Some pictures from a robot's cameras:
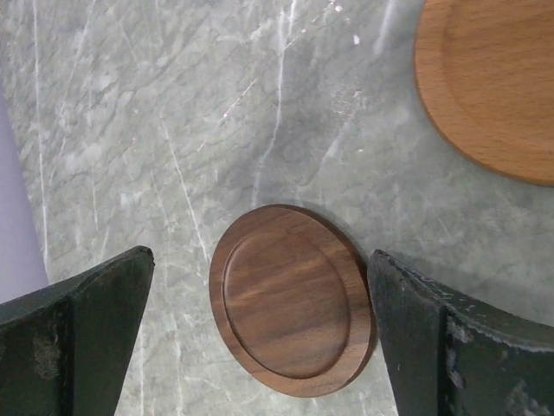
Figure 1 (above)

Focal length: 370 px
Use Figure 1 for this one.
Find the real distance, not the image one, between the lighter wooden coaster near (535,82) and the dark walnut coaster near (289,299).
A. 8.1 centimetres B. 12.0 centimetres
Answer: B.
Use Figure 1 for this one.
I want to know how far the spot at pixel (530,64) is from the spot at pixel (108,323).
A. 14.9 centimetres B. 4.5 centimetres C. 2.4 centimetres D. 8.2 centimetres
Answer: A.
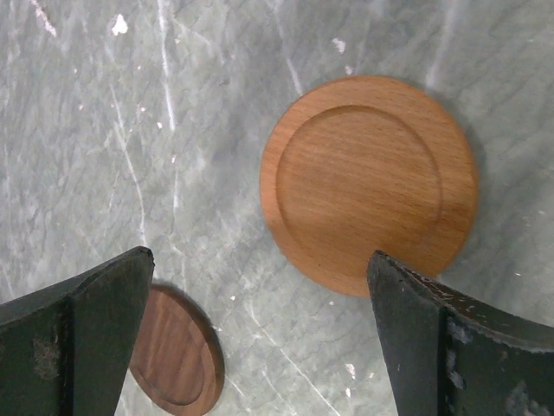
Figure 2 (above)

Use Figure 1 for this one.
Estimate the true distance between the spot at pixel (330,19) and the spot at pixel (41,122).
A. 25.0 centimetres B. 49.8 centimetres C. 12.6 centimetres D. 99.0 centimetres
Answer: A.
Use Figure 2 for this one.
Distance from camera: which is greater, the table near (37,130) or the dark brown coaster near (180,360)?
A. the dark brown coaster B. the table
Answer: B.
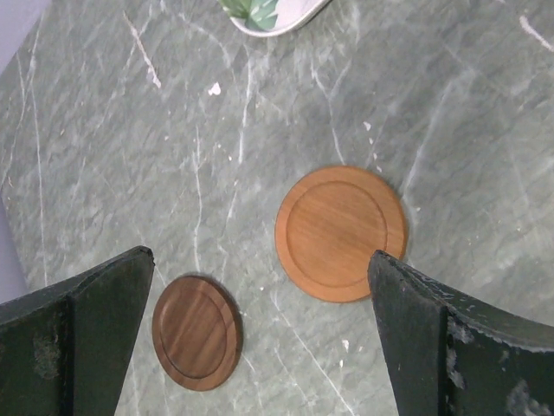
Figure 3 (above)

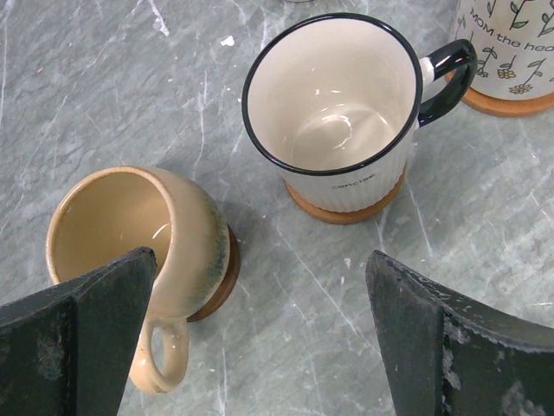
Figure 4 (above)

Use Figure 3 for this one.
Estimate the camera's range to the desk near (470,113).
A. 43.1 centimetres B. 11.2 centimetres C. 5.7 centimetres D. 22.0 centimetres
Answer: D.
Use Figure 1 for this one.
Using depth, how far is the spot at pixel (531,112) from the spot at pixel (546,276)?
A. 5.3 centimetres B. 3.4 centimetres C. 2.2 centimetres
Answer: A.
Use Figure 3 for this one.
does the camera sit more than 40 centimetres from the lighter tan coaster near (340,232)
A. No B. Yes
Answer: A.
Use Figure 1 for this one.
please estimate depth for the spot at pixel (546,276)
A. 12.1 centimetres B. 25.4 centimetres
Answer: A.
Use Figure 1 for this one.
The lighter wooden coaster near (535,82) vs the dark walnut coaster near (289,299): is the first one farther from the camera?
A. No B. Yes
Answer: A.
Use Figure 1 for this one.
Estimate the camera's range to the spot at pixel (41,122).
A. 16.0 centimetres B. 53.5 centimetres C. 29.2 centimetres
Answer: C.
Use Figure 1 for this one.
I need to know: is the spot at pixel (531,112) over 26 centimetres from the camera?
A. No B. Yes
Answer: A.
